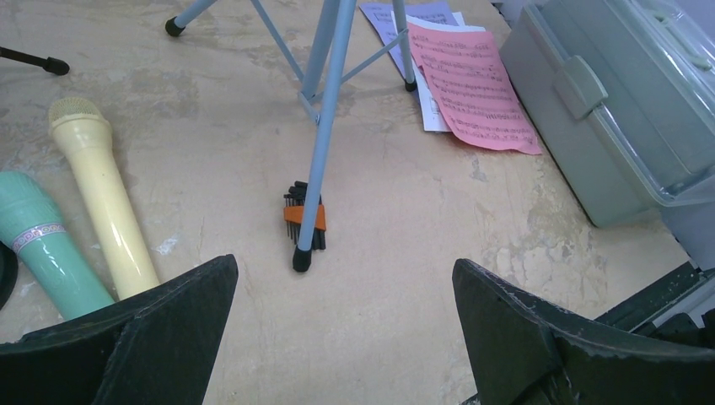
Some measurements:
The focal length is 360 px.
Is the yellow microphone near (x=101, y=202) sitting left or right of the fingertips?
Left, that's it.

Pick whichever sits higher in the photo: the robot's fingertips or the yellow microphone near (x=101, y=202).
The yellow microphone near (x=101, y=202) is higher in the photo.

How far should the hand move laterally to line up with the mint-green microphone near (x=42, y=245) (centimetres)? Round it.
That's 25 cm to the left.

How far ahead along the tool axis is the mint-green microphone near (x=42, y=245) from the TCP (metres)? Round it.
The mint-green microphone near (x=42, y=245): 0.09 m.

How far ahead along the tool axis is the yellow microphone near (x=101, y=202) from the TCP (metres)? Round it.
0.13 m ahead.

